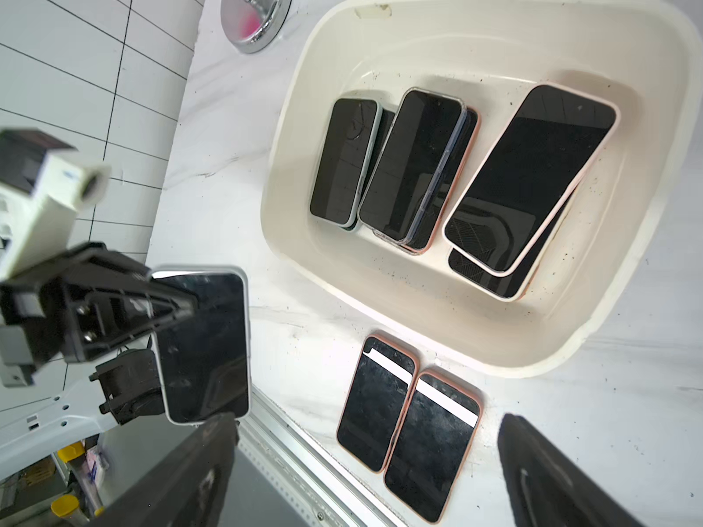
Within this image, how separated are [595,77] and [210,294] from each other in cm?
37.6

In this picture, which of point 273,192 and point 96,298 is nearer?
point 96,298

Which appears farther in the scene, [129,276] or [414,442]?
[414,442]

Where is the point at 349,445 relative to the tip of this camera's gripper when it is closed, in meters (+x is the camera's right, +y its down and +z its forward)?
(-0.007, 0.167, 0.283)

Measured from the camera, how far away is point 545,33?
0.786ft

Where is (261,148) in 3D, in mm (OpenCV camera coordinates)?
(-147, -177, 496)

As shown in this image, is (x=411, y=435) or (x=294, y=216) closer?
(x=411, y=435)

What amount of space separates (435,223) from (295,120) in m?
0.211

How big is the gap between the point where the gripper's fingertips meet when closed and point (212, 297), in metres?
0.179

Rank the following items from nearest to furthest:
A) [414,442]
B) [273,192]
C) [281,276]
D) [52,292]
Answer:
[52,292], [414,442], [273,192], [281,276]

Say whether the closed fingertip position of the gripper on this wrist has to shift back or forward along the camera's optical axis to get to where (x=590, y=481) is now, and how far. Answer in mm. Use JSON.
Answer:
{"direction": "back", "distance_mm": 30}

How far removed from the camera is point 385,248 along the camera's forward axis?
370mm

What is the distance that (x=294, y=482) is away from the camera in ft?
1.416

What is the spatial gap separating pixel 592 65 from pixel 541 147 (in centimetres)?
8.6

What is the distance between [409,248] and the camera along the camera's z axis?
0.331 meters

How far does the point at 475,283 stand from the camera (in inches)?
11.14

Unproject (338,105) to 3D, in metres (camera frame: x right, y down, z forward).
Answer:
(-0.015, -0.192, 0.387)

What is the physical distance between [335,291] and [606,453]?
28.4cm

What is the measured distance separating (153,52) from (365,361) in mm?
661

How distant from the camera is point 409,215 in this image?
1.067ft

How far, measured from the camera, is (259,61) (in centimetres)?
50.6

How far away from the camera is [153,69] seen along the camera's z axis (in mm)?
591

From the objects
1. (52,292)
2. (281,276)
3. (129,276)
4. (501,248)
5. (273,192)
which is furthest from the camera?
(281,276)

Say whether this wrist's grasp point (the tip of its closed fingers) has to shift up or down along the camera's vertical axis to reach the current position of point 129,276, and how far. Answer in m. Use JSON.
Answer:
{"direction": "up", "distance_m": 0.042}

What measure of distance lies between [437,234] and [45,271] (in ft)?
1.048

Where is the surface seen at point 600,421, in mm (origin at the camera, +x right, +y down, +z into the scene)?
(226, 133, 253)

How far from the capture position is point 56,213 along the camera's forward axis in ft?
0.604
